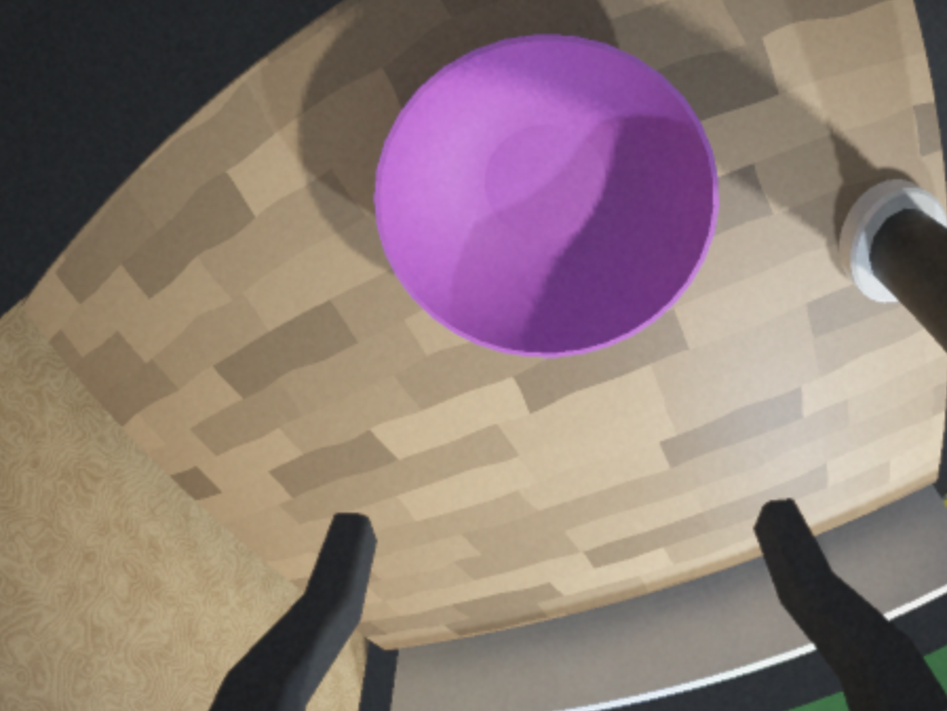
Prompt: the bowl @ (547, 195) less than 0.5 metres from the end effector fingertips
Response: yes

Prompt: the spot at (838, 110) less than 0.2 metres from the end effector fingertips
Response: no

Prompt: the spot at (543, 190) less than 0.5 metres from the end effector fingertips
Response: yes

